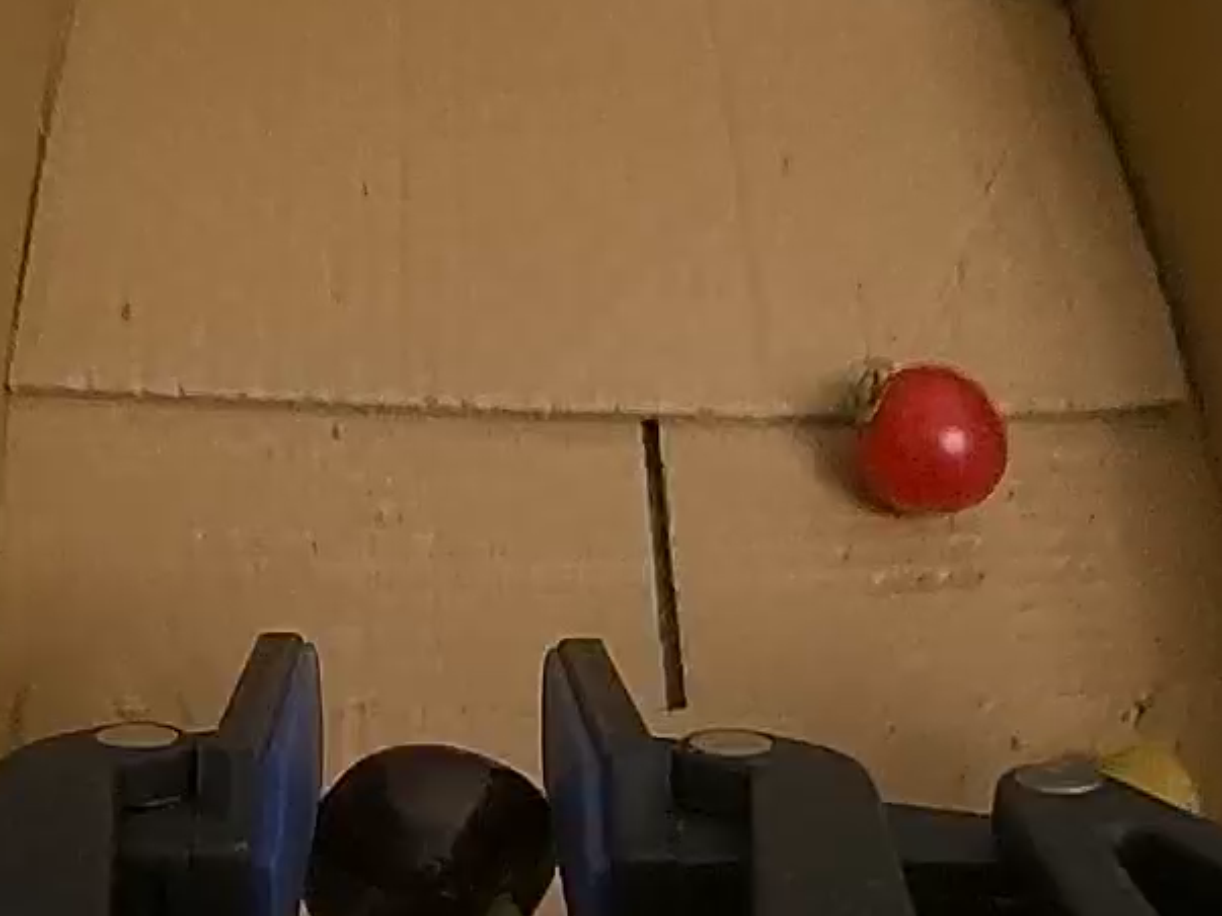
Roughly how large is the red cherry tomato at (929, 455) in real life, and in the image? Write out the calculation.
Actual size ≈ 3.2 cm
Endpoints: (929, 363), (929, 517)
Size in pixels = 517 - 363 = 154 px
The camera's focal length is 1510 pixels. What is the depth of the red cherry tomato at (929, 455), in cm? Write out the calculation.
Depth = focal length * actual size / size in pixels = 1510 * 3.2 / 154 = 31.4 cm
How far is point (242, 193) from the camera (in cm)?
33.5
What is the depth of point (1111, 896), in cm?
7.8
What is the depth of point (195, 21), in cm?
36.0
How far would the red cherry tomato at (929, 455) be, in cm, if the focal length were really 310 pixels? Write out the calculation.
Depth = focal length * actual size / size in pixels = 310 * 3.2 / 154 = 6.4 cm
